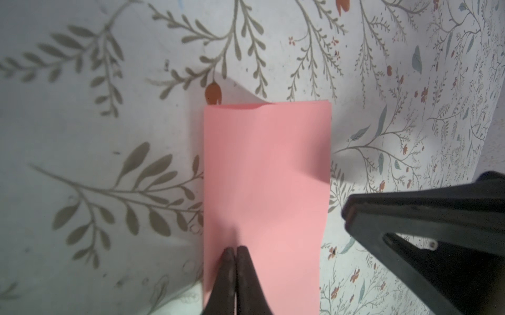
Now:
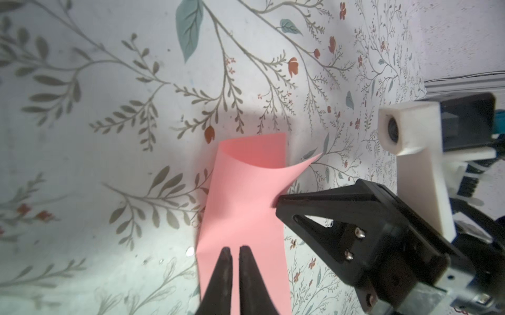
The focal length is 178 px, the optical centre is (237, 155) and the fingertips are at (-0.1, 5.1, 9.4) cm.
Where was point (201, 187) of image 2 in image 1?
[202, 175]
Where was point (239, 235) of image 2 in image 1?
[258, 242]
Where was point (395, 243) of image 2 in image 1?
out of view
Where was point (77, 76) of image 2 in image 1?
out of view
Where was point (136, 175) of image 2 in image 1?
[93, 155]
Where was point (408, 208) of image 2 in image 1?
out of view
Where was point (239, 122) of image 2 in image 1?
[260, 80]
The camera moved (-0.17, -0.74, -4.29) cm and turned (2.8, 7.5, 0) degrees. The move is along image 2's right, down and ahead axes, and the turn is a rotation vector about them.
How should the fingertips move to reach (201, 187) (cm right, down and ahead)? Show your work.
In image 1: (202, 175)
Lens distortion: small
Without the rotation = (202, 175) rotated by (-2.8, -7.5, 0) degrees = (177, 185)
Shift in x = 177 - 201 = -24 px
Pixels from centre = 177 - 237 = -60 px
Depth = (focal length * move right - pixels from centre * move ahead) / shift = (178 * (-0.17) - (-60) * (-4.29)) / (-24) = (-30.26 - 257.4) / (-24) = -287.66 / (-24) = 12.0 cm
Right of the camera: about -2.5 cm
Down from the camera: about 2.0 cm
Offset = (right, down, depth) - fingertips = (-2.5, 2.0, 12.0) - (-0.1, 5.1, 9.4) = (-2.4, -3.1, 2.6) cm
Would the fingertips close on that exact spot? no
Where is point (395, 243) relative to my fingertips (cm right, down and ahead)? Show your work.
In image 1: out of view, so can't triangulate
Depth: about 12.5 cm
Right of the camera: about 11.3 cm
Down from the camera: about 5.8 cm
Offset = (right, down, depth) - fingertips = (11.3, 5.8, 12.5) - (-0.1, 5.1, 9.4) = (11.4, 0.7, 3.1) cm
Would the fingertips close on that exact spot? no
